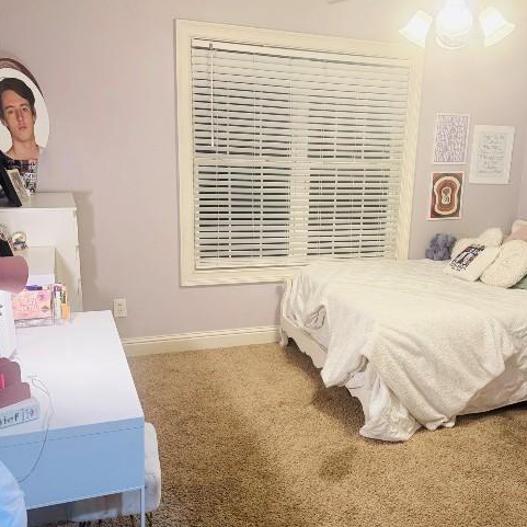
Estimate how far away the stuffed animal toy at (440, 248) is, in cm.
424.6
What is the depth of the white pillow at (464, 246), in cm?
407.8
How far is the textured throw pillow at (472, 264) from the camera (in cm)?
370.6
